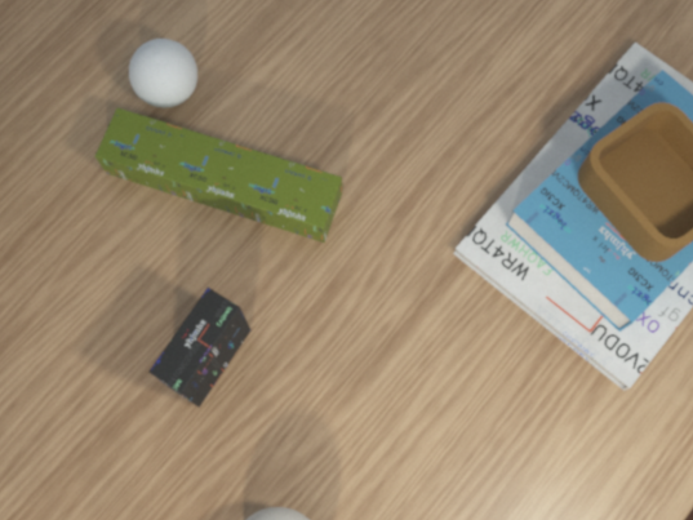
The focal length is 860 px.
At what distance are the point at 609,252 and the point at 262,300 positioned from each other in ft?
0.89

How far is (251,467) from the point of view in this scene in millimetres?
655

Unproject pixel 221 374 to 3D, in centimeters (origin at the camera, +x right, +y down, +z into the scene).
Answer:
(-9.8, 9.0, 67.4)

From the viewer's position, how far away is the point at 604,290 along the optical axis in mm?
648

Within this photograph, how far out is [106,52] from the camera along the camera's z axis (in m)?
0.76

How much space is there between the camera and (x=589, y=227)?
662 millimetres

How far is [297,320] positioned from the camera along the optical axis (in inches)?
27.11

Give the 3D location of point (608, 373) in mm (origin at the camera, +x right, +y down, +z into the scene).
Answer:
(203, 88, 674)

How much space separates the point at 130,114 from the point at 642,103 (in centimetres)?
41.2

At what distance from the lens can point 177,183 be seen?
2.251ft

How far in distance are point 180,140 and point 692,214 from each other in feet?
1.32

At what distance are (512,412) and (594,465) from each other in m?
0.07

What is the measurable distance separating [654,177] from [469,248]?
0.500 ft

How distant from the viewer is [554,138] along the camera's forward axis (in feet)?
2.36

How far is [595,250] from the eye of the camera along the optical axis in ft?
2.15

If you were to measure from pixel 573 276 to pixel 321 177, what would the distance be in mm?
211

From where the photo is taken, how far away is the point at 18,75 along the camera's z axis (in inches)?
29.59

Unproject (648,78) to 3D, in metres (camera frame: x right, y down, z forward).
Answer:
(0.257, -0.155, 0.736)
